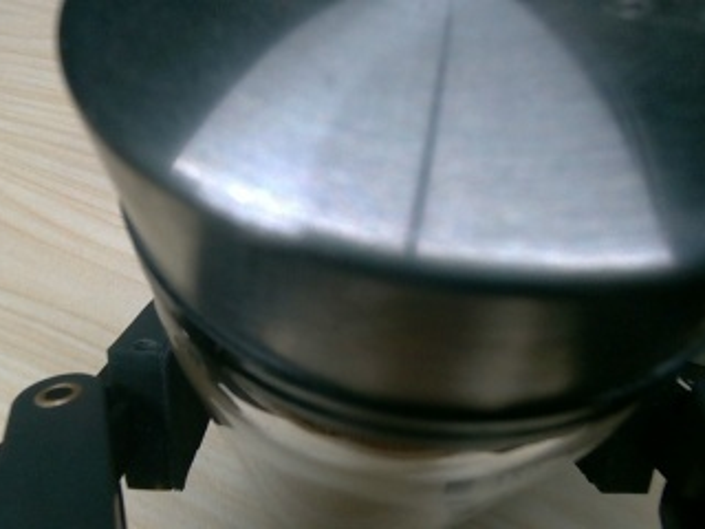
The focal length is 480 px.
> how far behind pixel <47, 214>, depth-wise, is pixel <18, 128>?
1.2 inches
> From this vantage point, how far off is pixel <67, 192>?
7.3 inches
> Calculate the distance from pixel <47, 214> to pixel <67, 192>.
0.5 inches
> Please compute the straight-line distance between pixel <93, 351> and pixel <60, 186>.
3.2 inches
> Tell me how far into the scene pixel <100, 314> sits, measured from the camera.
6.1 inches
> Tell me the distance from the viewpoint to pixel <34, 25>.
10.2 inches
